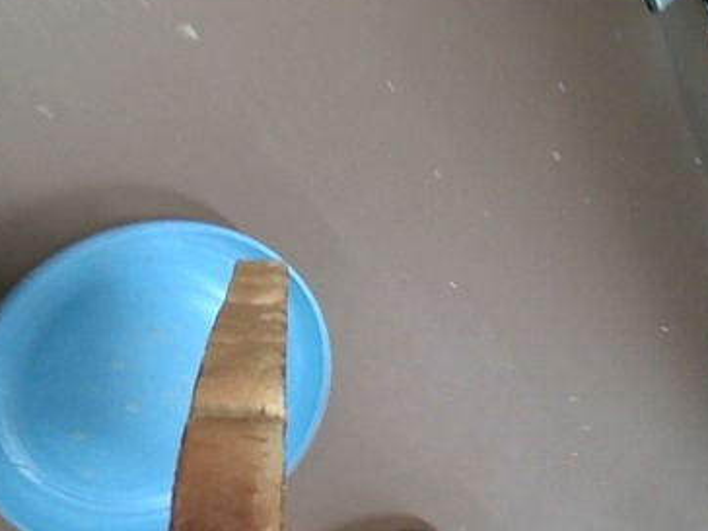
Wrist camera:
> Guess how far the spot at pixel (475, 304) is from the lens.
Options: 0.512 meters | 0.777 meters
0.512 meters
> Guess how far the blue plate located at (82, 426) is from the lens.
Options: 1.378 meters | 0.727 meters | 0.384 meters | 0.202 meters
0.384 meters
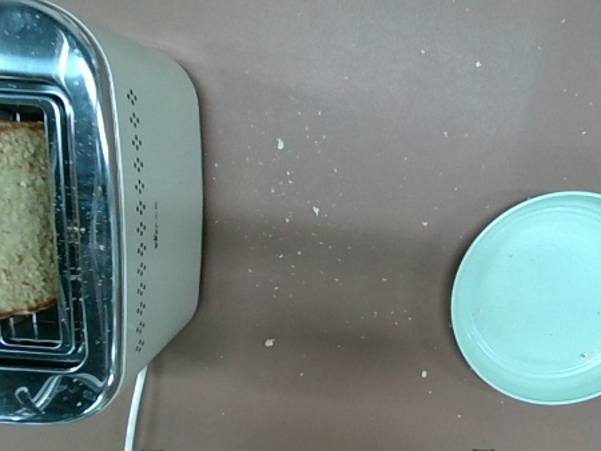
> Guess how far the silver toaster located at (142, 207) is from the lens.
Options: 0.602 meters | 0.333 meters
0.333 meters
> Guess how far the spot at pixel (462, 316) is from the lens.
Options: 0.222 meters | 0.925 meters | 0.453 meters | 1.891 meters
0.453 meters
